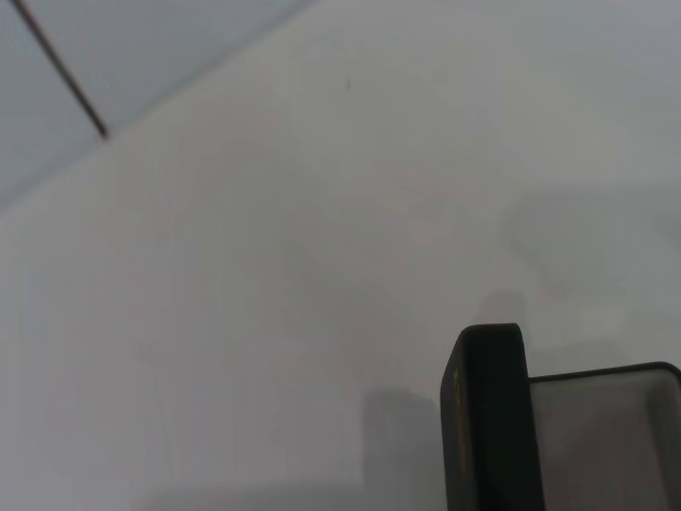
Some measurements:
How much distance separates the camera from the spot at pixel (224, 272)?
Answer: 39.9 cm.
What distance is the spot at pixel (178, 198) from the camera at?
Answer: 42.9 cm.
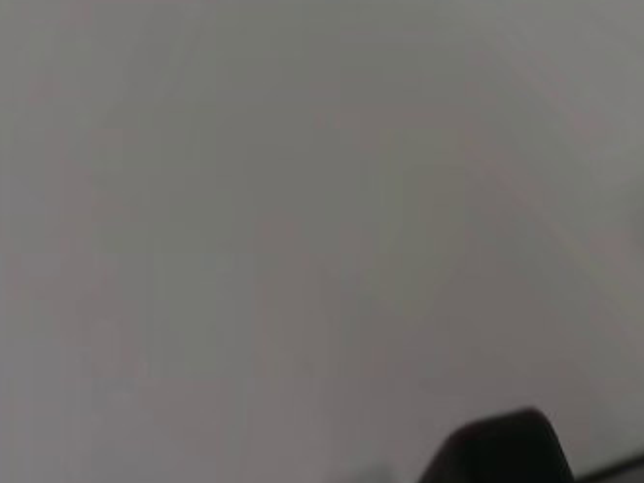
How much distance separates the camera from the spot at pixel (76, 425)?
Answer: 32.5 cm.
What distance is the spot at pixel (242, 34) from the camera at?
Answer: 37.9 cm.
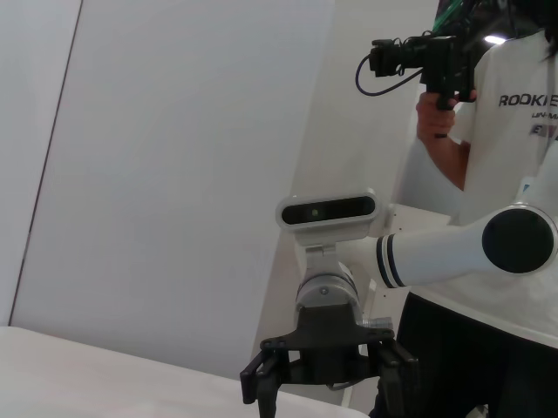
How much distance separates the camera from the spot at pixel (255, 57)?
Answer: 87.0 cm.
What distance is the spot at pixel (323, 17) from the camera at?
Answer: 89.1 cm.
